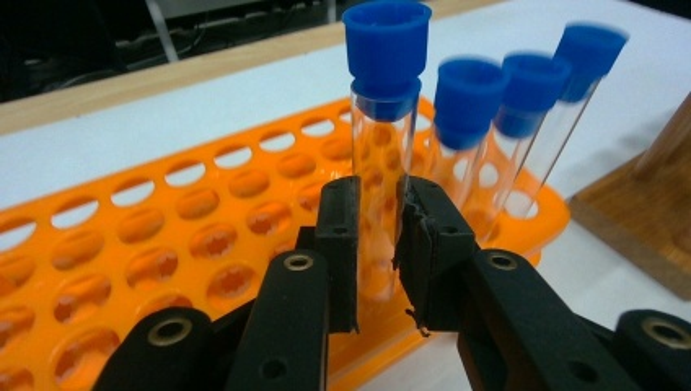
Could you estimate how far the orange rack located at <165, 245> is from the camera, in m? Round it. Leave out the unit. 0.13
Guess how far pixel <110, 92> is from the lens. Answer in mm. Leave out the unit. 333
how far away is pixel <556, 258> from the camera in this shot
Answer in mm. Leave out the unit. 183
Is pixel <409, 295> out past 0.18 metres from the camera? no
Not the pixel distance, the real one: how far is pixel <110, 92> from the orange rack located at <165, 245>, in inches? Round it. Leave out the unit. 11
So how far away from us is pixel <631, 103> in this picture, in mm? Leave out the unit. 284
